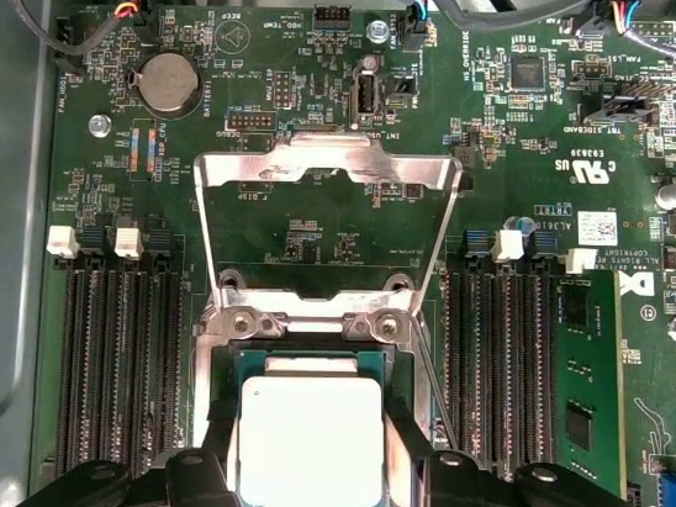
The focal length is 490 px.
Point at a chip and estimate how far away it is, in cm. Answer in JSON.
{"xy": [527, 68], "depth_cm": 16.7}
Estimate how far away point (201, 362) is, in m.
0.16
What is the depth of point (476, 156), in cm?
16.5
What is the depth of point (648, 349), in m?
0.16
